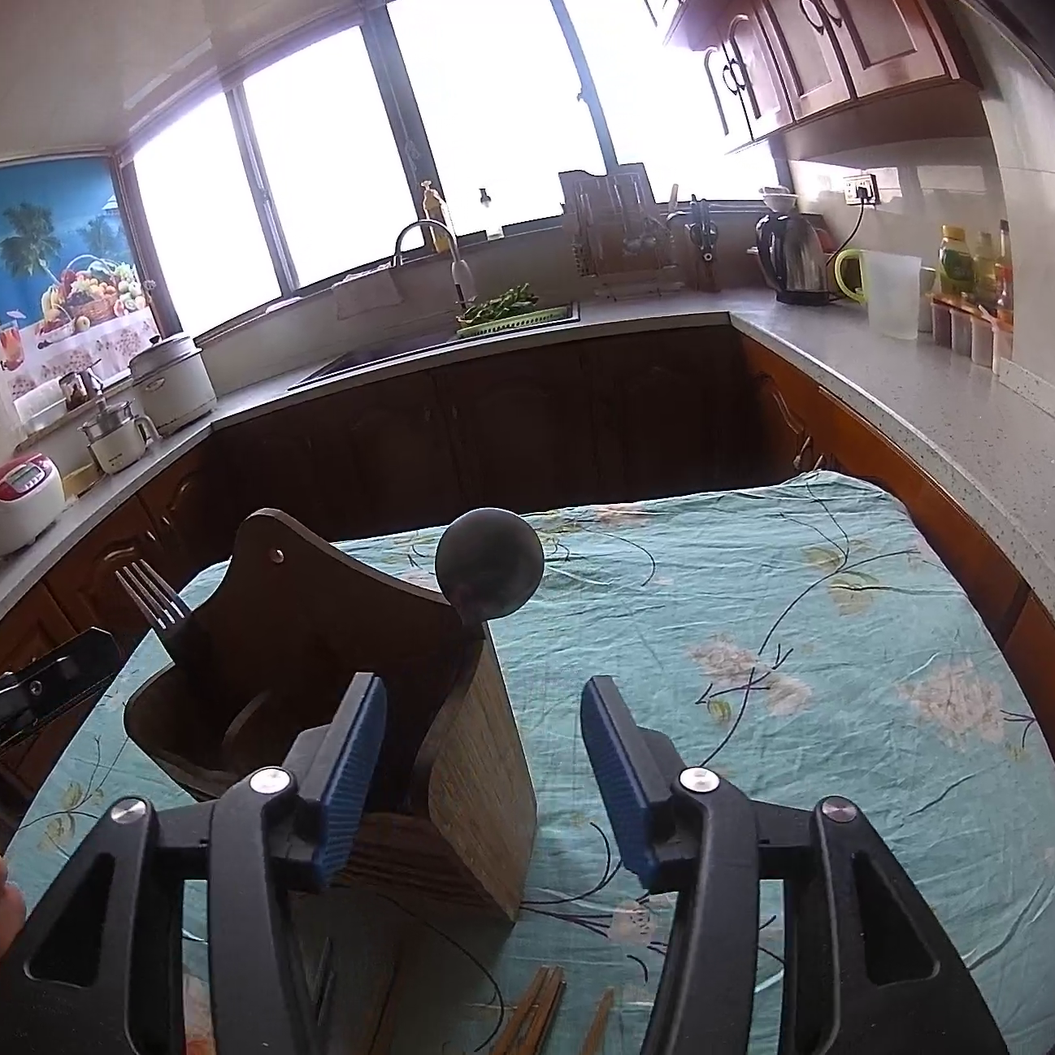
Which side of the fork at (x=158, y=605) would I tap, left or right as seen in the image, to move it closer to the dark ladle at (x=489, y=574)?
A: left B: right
A
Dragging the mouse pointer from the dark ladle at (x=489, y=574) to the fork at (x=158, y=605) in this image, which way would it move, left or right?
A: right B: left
B
